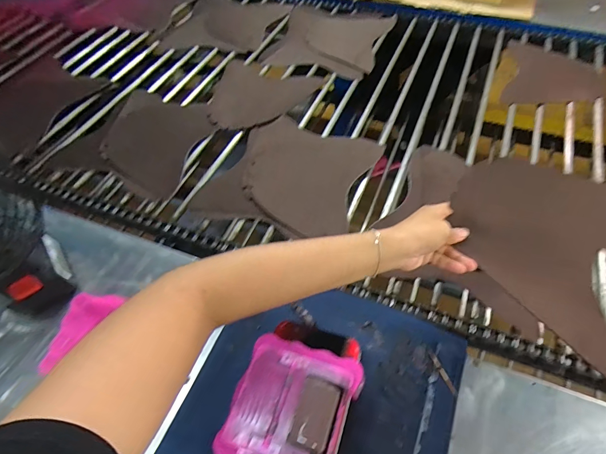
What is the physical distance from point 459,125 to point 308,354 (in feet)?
1.933

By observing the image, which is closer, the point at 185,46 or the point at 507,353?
the point at 507,353

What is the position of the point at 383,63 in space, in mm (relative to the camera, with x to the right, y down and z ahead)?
(196, -395, 832)

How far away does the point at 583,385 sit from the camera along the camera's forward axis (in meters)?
0.416

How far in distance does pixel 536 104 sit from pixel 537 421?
631mm

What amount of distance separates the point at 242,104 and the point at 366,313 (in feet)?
1.815

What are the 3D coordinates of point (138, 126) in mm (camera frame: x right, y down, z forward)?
(-373, -231, 851)

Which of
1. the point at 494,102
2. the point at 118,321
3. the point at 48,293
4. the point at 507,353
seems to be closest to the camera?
the point at 118,321

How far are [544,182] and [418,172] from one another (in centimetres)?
22.1

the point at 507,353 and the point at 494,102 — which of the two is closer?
the point at 507,353

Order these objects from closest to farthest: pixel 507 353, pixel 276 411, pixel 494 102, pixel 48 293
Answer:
1. pixel 276 411
2. pixel 507 353
3. pixel 48 293
4. pixel 494 102

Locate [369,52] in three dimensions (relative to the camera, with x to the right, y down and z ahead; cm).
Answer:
(16.8, -43.3, 85.9)

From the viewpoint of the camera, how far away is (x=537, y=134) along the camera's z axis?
2.178 ft

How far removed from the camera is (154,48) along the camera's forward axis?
99.5cm

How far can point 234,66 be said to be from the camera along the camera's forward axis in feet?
2.920

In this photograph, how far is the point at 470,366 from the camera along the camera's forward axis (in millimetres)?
430

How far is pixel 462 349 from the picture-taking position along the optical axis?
0.440 m

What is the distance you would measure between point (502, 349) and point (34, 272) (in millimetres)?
637

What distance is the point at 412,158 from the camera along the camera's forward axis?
657mm

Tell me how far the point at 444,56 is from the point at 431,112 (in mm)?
208

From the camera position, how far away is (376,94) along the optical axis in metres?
0.772

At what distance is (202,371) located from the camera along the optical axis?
1.519 feet

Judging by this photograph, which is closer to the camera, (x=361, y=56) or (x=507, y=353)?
(x=507, y=353)
